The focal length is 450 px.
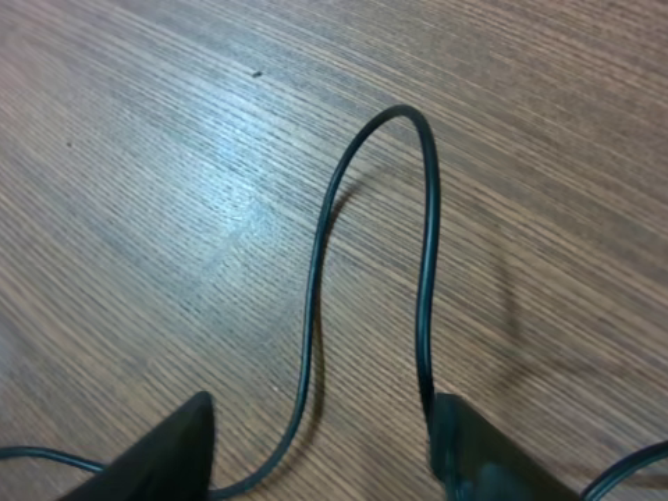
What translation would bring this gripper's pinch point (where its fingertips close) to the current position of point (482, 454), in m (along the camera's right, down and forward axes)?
(0.024, -0.003, -0.026)

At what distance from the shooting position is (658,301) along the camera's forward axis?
0.146 meters

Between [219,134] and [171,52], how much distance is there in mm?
49

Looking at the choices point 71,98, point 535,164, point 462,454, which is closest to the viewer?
point 462,454

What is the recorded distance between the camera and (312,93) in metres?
0.182

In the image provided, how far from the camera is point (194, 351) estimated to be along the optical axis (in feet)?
0.553

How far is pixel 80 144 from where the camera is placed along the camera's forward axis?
197mm

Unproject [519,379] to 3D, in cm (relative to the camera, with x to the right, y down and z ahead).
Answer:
(6.1, 4.2, 14.8)

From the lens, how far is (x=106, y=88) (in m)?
0.201

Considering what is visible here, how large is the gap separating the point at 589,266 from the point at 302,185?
0.105 m

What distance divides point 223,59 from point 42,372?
0.488ft

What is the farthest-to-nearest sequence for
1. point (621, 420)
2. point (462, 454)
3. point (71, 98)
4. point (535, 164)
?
point (71, 98)
point (535, 164)
point (621, 420)
point (462, 454)

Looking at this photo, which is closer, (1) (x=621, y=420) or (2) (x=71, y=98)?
(1) (x=621, y=420)

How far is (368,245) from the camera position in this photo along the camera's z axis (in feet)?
0.544

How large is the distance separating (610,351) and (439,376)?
0.180 ft

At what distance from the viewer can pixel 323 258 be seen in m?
0.168

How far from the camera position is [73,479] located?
0.546 feet

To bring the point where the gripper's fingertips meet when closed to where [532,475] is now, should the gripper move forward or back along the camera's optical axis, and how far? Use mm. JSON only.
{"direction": "back", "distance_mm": 33}

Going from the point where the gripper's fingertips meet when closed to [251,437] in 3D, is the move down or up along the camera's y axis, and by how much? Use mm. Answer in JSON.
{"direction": "down", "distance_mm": 31}

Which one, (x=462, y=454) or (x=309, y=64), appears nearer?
(x=462, y=454)

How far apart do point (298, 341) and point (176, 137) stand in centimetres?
10.1

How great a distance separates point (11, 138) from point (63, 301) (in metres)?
0.085

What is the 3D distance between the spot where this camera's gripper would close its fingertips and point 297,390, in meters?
0.067

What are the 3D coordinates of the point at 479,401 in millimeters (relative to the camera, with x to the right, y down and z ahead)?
(48, 50, 149)

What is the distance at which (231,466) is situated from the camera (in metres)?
0.157

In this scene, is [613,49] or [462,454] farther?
[613,49]

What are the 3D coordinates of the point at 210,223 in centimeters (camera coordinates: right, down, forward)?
(-4.9, -1.1, 17.9)
